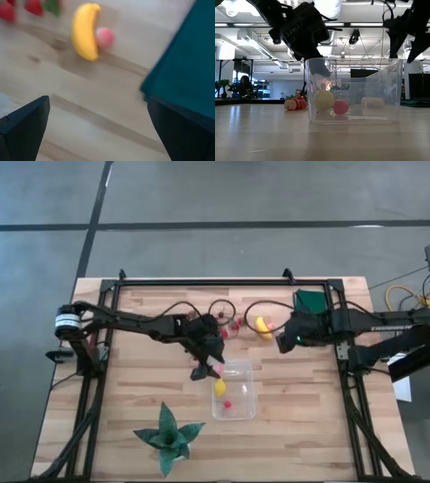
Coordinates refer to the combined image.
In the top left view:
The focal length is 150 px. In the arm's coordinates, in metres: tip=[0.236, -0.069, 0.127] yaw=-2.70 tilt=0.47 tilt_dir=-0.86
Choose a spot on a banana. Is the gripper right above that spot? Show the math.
Banana: at (85, 24)
Spot straight below the gripper: (107, 95)
Gap right in the picture ≈ -0.032 m
Gap up in the picture ≈ 0.109 m
Picture right, in the arm's axes = (cos(yaw), sin(yaw)) = (cos(-2.70), sin(-2.70)) = (-0.904, -0.427)
Picture up, in the arm's axes = (-sin(yaw), cos(yaw)) = (0.427, -0.904)
Move = gap right × picture right + gap up × picture up = -0.032 × (-0.904, -0.427) + 0.109 × (0.427, -0.904) = (0.075, -0.085) m
Goal = tip + move = (0.236, -0.069) + (0.075, -0.085) = (0.311, -0.154) m
Distance to move = √(0.075² + (-0.085)²) = 0.113 m
Lined up (within 0.02 m)? 0.113 ≥ 0.02, so no
